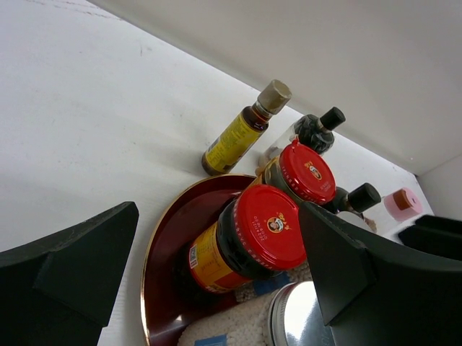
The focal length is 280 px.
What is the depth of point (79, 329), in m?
0.094
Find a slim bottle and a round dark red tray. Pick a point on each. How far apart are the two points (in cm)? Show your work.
Slim bottle: pixel (249, 125), depth: about 32.0 cm
Round dark red tray: pixel (166, 316), depth: about 25.8 cm
Gap in the image plane: about 20.4 cm
Depth gap = 32.0 - 25.8 = 6.2 cm
Straight-line distance = sqrt(gap in the image plane^2 + depth gap^2) = sqrt(20.4^2 + 6.2^2) = 21.3 cm
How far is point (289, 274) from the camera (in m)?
0.242
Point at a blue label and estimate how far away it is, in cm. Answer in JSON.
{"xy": [262, 286], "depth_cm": 26.5}
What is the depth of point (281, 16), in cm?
50.6
